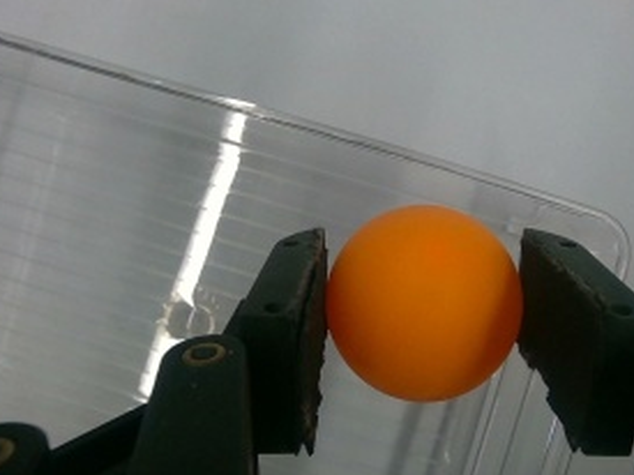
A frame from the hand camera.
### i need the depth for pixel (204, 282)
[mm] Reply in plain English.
Along the camera's viewing axis, pixel (204, 282) is 219 mm out.

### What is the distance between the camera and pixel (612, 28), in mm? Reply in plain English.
The estimated depth of pixel (612, 28) from the camera is 192 mm.

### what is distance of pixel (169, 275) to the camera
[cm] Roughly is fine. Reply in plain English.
Along the camera's viewing axis, pixel (169, 275) is 22 cm out.

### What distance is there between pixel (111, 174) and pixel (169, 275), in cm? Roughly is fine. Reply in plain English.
The straight-line distance between pixel (111, 174) and pixel (169, 275) is 5 cm.

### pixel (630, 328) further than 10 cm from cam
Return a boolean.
false

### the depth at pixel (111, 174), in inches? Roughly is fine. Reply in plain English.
Looking through the camera, pixel (111, 174) is about 9 in away.

